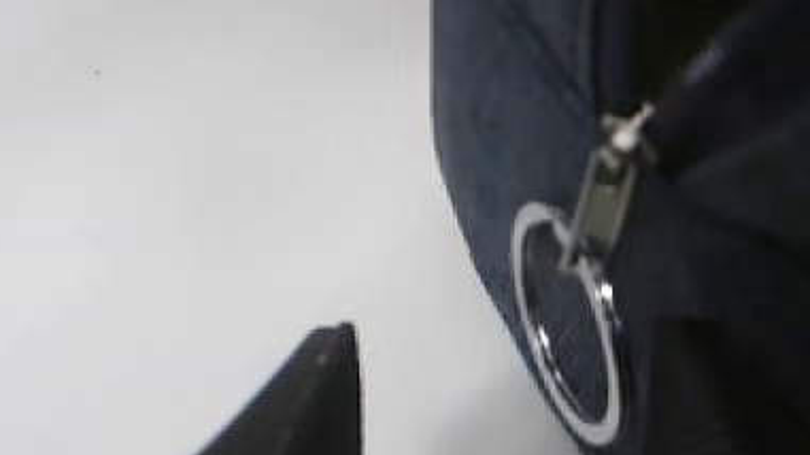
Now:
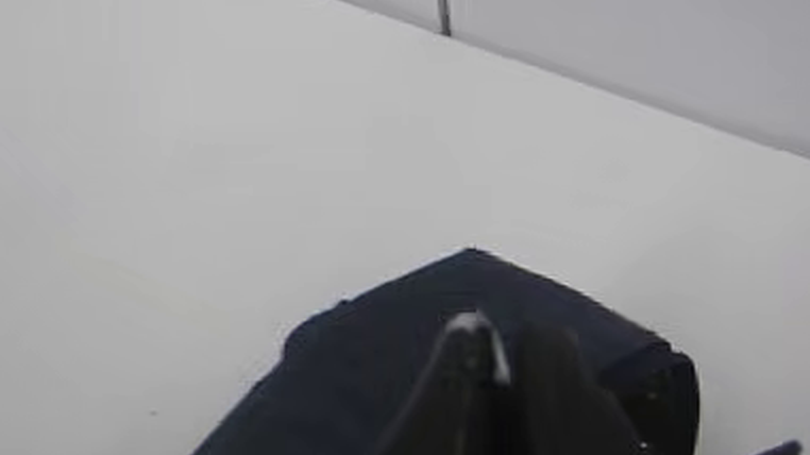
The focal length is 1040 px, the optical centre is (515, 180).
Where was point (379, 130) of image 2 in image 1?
out of view
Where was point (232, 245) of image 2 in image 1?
out of view
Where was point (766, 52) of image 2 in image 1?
out of view
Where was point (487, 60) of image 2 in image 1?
out of view
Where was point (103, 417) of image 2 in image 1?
out of view
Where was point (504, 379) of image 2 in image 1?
on the gripper
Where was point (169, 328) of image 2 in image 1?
out of view
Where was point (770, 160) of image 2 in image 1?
out of view
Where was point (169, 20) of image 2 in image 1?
out of view
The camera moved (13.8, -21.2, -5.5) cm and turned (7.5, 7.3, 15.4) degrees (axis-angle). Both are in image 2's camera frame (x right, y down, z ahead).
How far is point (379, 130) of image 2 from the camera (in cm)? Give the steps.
Same point in image 1: out of view, so can't triangulate
Estimated depth ≈ 48.8 cm
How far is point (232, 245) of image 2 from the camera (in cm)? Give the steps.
Same point in image 1: out of view, so can't triangulate
Estimated depth ≈ 45.0 cm
